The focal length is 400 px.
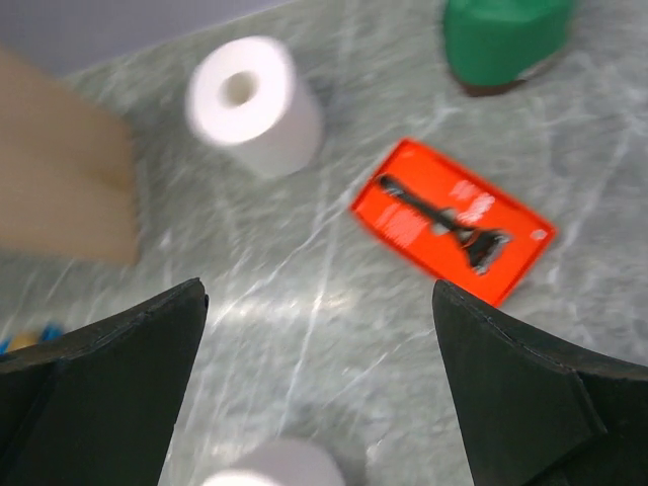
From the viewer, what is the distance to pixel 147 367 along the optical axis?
0.103m

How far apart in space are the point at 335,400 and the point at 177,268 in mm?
243

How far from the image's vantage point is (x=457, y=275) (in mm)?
377

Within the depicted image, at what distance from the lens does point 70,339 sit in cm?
8.8

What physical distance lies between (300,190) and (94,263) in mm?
297

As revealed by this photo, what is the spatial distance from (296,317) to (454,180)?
21.6cm

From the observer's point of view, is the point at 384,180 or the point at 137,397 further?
the point at 384,180

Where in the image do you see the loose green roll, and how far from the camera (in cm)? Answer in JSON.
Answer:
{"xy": [501, 34], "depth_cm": 32.4}

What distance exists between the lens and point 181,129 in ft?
1.699

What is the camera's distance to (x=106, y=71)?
22.69 inches

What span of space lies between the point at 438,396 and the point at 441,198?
190 millimetres

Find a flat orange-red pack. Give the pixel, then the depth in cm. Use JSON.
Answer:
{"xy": [451, 217], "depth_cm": 38.9}

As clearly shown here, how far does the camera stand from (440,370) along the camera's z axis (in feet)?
1.244

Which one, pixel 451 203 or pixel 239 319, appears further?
pixel 239 319

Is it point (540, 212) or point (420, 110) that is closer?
point (540, 212)

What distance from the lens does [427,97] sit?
0.431 meters

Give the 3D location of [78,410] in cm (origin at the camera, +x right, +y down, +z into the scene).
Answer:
(-4.9, 3.3, 7.6)

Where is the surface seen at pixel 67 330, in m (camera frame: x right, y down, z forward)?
(-0.345, 0.116, 0.513)

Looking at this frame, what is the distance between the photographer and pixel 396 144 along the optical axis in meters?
0.432
